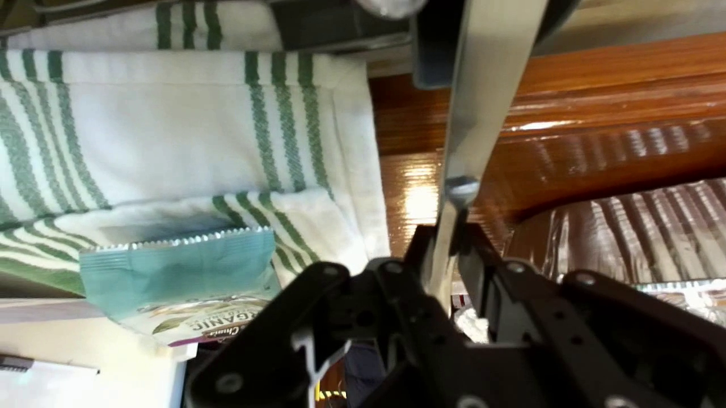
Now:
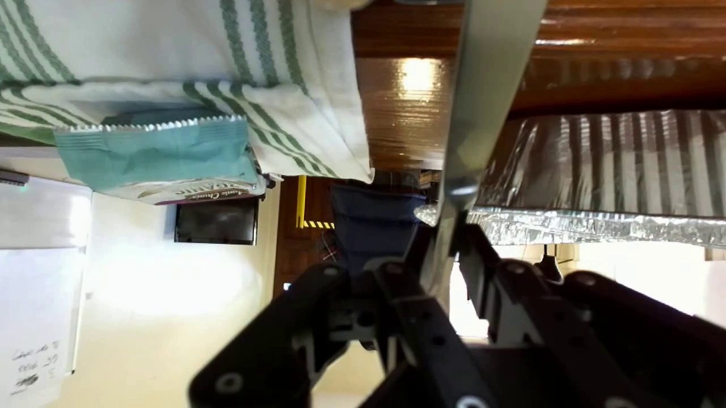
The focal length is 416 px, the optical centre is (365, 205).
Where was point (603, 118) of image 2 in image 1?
[635, 197]
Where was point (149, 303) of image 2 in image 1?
out of view
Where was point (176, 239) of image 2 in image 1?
out of view
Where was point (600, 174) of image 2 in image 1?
[652, 250]
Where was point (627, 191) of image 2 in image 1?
[687, 261]
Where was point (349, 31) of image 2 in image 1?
[372, 130]
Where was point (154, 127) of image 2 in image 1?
[181, 241]
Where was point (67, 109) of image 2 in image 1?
[94, 239]
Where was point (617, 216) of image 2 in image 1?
[689, 284]
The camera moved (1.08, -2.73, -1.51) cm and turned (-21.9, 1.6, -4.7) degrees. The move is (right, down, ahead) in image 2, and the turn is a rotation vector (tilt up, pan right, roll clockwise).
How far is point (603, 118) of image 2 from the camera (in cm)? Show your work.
Same point in image 1: (635, 197)
Lens distortion: small
Without the rotation = (635, 197) rotated by (21.9, -1.6, 4.7) degrees = (644, 55)
Shift in y = 55 − 118 = -63 px
Pixels from centre = 55 − 205 = -150 px
Depth = (focal length × move down − pixels from centre × move ahead) ÷ shift = (416 × (-2.73) − (-150) × (-1.51)) ÷ (-63) = (-1135.68 − 226.5) ÷ (-63) = -1362.18 ÷ (-63) = 21.6 cm
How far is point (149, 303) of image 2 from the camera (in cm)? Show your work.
Same point in image 1: out of view, so can't triangulate
Depth by eye ≈ 322.3 cm
